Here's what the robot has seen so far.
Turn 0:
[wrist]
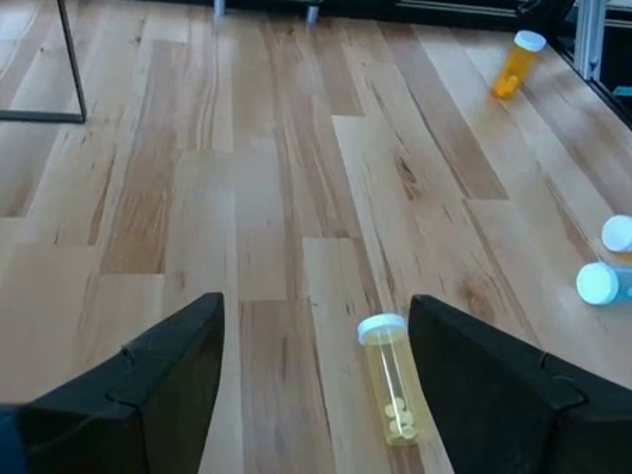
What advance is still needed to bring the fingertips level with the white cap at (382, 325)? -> About 11.6 cm.
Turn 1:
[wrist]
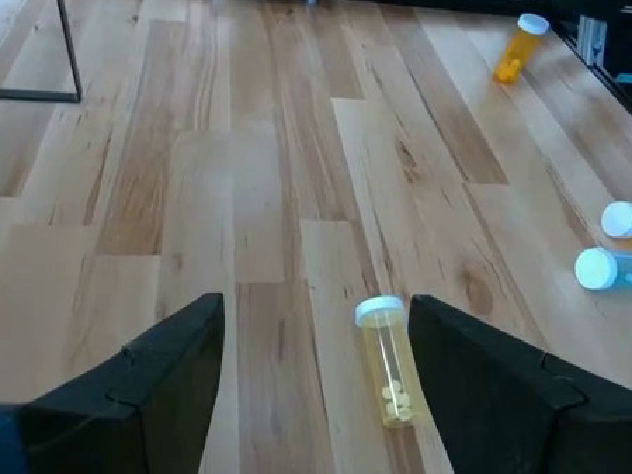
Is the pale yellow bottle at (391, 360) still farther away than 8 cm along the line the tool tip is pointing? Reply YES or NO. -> YES.
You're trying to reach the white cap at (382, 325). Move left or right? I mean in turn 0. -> Right.
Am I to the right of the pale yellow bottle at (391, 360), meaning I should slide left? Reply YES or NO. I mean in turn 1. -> NO.
